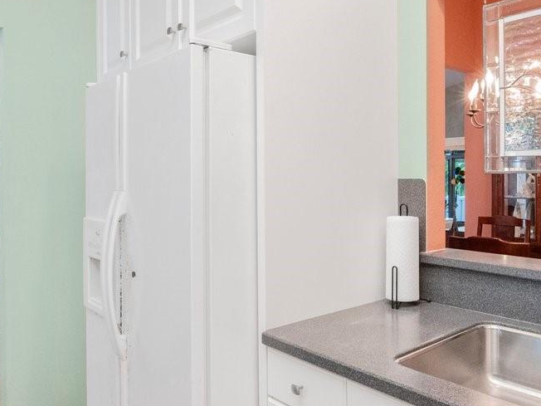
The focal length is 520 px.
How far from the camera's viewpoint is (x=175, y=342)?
165 cm

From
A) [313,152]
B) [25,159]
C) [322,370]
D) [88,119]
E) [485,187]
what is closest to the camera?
[322,370]

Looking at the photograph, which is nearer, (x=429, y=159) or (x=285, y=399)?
(x=285, y=399)

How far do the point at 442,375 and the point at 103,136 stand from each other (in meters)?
1.52

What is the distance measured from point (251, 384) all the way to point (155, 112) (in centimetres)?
93

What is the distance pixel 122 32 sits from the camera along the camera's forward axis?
2.54m

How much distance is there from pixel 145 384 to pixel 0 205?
52.5 inches

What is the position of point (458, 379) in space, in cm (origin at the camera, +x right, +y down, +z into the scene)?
(58, 53, 156)

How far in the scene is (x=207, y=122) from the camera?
1587mm

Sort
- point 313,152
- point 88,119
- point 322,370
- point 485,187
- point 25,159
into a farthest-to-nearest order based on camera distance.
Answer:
point 485,187 → point 25,159 → point 88,119 → point 313,152 → point 322,370

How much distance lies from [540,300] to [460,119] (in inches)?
162

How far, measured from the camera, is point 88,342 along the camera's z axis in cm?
235

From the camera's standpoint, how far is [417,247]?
191 centimetres

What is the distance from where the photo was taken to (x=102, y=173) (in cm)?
216

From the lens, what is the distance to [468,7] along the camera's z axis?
4478 mm

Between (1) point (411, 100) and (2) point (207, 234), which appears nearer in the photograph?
(2) point (207, 234)

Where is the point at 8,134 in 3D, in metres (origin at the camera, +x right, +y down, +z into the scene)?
(-1.23, -0.34, 2.62)

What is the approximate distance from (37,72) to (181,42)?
0.99 meters

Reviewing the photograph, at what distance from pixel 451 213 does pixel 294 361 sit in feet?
14.2

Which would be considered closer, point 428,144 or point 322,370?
point 322,370

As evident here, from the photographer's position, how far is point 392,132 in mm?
2022

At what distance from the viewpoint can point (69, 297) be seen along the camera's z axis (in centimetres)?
279

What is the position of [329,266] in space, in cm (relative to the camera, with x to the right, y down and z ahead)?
(22, 22, 183)
